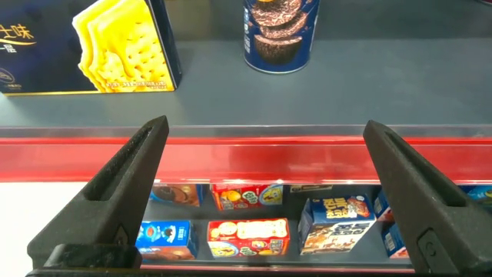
the cracker box at (x=255, y=237) longest dimension (centimetres): 14.3
the blue can compared to the cracker box at (x=255, y=237), nearer: blue can
